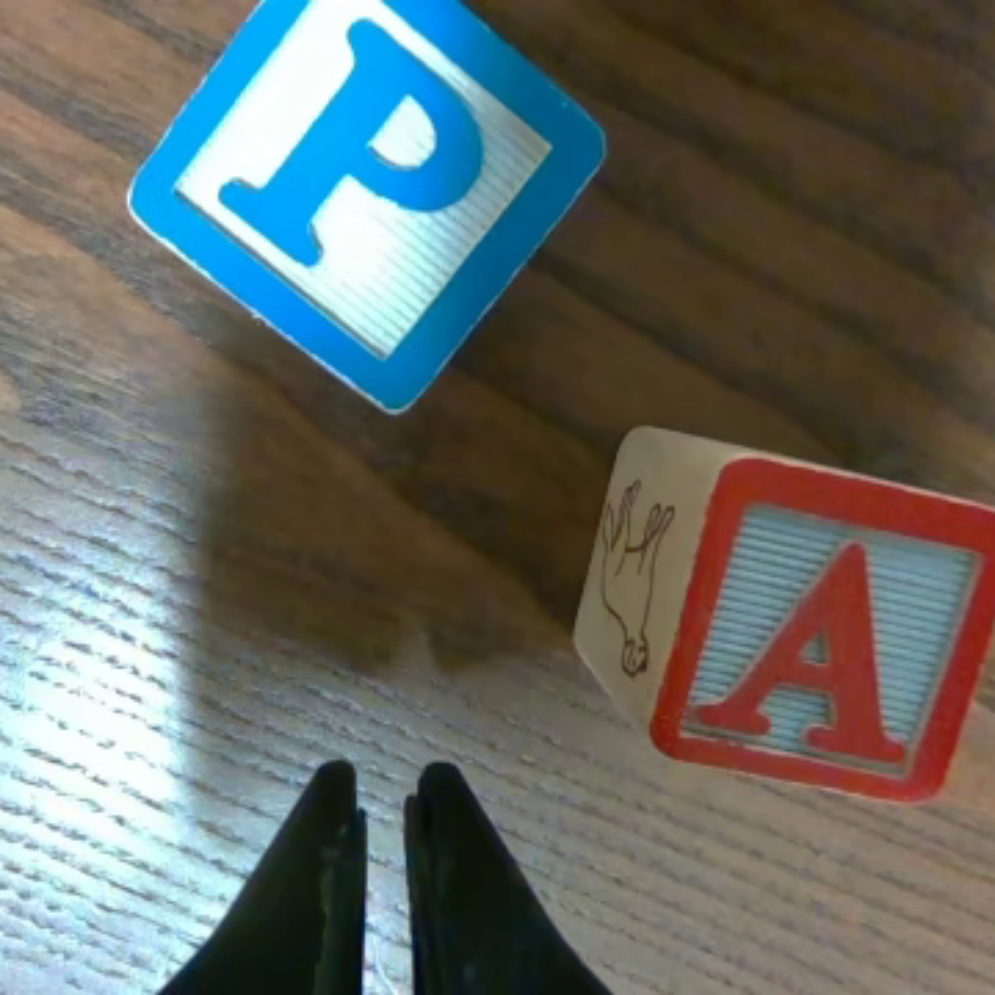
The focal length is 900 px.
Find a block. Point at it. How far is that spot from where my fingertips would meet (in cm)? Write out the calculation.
Where the fingertips would meet: pixel (370, 816), depth ~ 9.5 cm
Block: pixel (794, 592), depth ~ 8.0 cm
Forward = object depth - fingertip depth = 8.0 - 9.5 = -1.5 cm
Right of the fingertips ~ 3.8 cm
Down from the fingertips ~ -2.5 cm
Total distance = sqrt(forward**2 + right**2 + down**2) = sqrt((-1.5)**2 + 3.8**2 + (-2.5)**2) = 4.8 cm
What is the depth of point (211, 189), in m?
0.074
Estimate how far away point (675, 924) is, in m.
0.119
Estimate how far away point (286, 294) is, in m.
0.075
